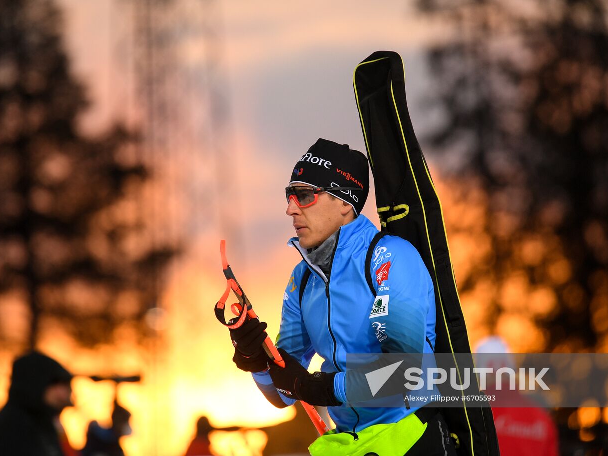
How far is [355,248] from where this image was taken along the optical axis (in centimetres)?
676

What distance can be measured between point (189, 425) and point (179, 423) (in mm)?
17071

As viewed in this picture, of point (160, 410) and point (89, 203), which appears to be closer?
point (160, 410)

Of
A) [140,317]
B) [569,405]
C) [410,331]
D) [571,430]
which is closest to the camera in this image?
[410,331]

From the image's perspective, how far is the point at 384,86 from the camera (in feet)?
25.0

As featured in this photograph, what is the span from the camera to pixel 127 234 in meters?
42.5

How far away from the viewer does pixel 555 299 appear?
42.0 metres

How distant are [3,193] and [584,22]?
1377cm

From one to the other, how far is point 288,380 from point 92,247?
36042mm

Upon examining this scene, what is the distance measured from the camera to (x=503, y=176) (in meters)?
41.1

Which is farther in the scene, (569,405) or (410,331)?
(569,405)

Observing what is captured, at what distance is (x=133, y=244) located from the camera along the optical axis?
138ft

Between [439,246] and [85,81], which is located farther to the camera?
[85,81]

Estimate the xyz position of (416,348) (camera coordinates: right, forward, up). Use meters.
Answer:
(0.39, 6.38, -0.42)

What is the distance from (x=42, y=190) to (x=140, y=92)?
22.1 feet

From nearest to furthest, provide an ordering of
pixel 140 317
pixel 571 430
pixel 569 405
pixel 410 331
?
pixel 410 331, pixel 571 430, pixel 569 405, pixel 140 317

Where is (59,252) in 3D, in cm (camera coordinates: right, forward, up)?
(-557, 4224, -57)

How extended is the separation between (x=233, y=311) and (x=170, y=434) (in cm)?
2818

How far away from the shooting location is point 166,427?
1362 inches

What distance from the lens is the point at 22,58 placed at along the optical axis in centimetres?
4244

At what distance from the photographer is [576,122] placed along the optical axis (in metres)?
42.7

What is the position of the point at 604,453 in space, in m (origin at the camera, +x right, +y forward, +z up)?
(2.69, 16.59, -2.02)

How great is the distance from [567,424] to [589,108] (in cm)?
1741
